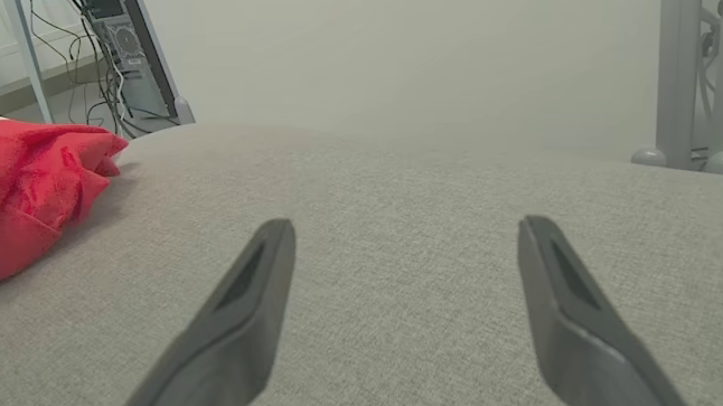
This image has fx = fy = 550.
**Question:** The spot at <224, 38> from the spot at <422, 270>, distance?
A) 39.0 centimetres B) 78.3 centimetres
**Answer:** B)

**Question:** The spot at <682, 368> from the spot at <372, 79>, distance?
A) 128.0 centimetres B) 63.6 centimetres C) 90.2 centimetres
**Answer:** B)

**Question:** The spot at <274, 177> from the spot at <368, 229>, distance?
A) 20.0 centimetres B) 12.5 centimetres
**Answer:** B)

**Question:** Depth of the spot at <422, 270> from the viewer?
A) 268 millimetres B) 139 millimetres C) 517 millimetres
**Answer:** A)

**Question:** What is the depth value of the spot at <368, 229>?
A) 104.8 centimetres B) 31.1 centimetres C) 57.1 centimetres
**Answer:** B)

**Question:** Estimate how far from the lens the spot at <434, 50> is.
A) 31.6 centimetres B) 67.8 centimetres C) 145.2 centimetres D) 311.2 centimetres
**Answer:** B)

